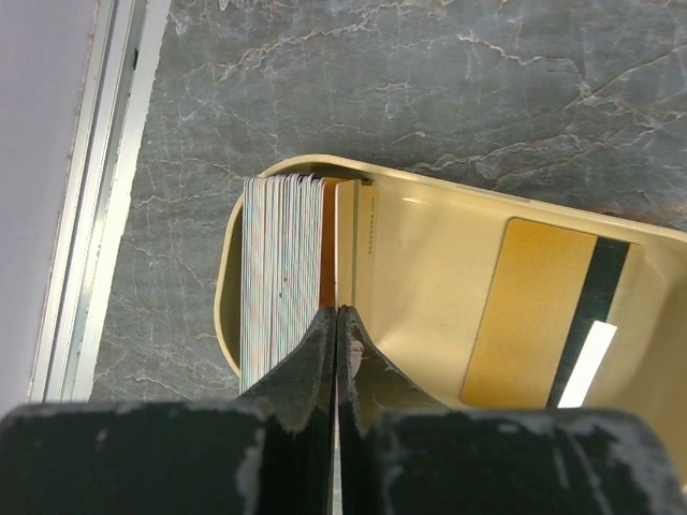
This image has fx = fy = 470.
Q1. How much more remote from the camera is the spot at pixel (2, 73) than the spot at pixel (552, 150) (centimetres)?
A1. 4.9

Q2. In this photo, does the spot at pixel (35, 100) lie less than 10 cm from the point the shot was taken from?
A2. No.

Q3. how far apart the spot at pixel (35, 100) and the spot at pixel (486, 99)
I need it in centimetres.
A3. 24.7

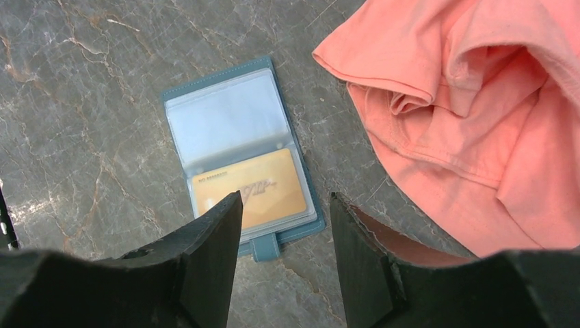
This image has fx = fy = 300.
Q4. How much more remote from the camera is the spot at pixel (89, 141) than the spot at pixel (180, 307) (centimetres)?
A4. 20.2

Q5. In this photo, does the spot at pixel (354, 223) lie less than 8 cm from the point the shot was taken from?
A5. No.

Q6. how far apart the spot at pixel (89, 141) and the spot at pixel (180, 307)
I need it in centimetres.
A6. 26.1

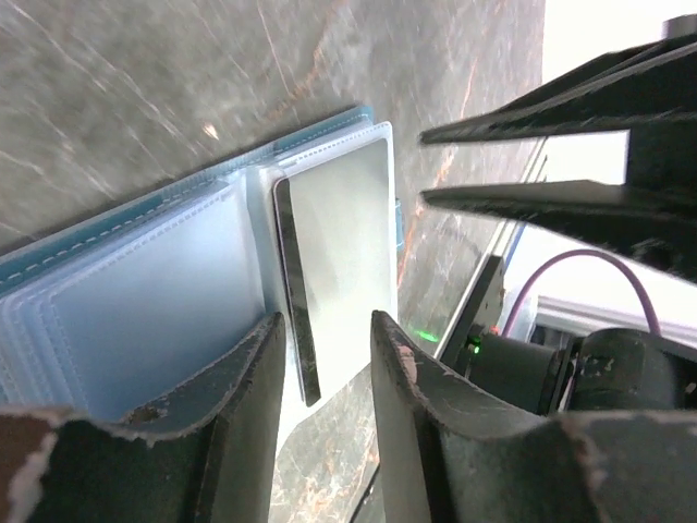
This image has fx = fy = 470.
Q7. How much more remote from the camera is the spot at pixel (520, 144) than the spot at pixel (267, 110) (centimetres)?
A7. 28.7

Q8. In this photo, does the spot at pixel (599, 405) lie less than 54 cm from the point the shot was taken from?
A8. Yes.

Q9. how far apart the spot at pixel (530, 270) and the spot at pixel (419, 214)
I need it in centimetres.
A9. 35.3

